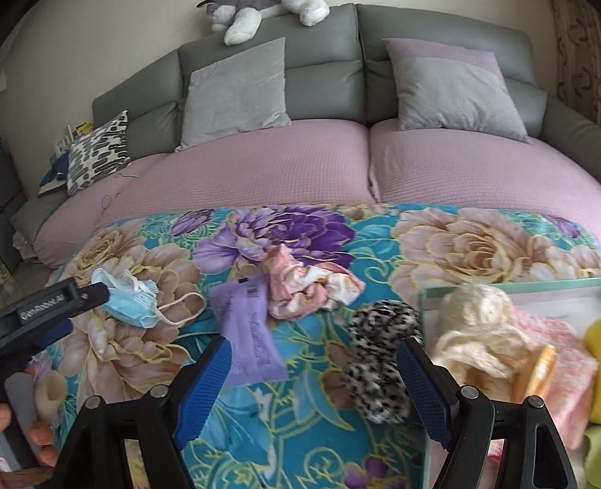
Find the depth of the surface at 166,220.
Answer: around 0.409 meters
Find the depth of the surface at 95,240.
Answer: around 0.421 meters
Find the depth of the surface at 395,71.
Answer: around 0.608 meters
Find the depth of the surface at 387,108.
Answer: around 0.743 meters
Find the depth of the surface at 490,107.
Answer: around 0.485 meters
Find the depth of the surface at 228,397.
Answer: around 0.172 meters
